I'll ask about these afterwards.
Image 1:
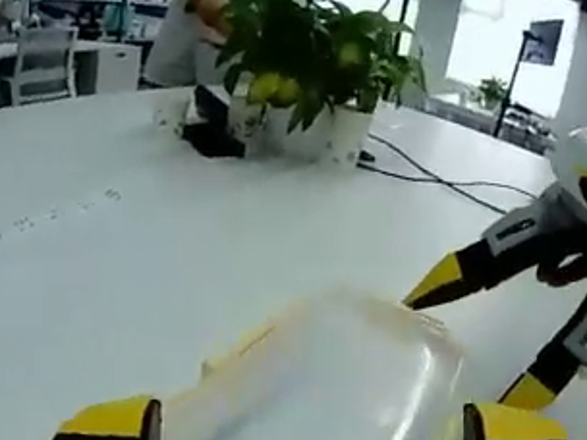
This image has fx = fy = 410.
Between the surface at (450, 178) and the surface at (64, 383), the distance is 800 mm.
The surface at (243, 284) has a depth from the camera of 364 mm.
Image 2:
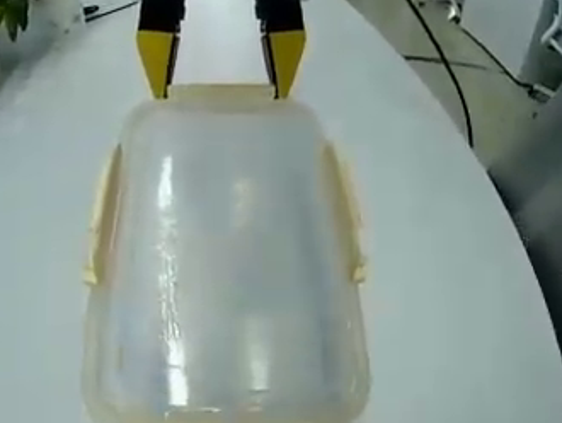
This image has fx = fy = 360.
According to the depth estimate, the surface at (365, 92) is 360 mm from the camera.
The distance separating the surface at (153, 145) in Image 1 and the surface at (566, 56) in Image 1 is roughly 5903 mm.
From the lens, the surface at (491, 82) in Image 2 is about 1953 mm away.
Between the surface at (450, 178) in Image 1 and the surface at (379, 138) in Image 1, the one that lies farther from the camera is the surface at (379, 138) in Image 1.
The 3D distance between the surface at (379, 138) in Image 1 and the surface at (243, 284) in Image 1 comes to 787 mm.
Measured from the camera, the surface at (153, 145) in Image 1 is 666 mm away.
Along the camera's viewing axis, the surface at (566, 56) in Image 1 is 4418 mm out.
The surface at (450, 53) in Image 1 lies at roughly 5202 mm from the camera.
